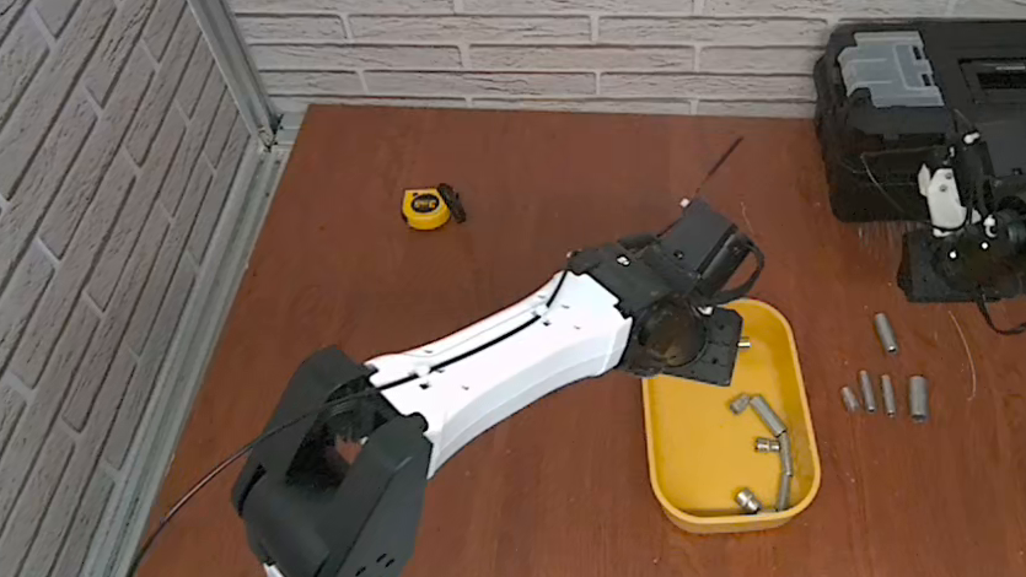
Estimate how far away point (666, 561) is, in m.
0.865
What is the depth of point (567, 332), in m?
0.575
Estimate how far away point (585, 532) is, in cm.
88.2
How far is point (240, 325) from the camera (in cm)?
104.1
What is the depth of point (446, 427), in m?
0.495
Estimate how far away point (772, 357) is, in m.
0.983
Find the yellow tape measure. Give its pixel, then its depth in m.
(426, 210), 1.103 m
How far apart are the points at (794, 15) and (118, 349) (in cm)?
87.1
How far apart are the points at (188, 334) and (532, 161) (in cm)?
46.8
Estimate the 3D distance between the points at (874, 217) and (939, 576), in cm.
43.3
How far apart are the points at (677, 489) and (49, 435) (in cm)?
59.6
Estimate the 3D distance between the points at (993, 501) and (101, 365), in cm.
92.2
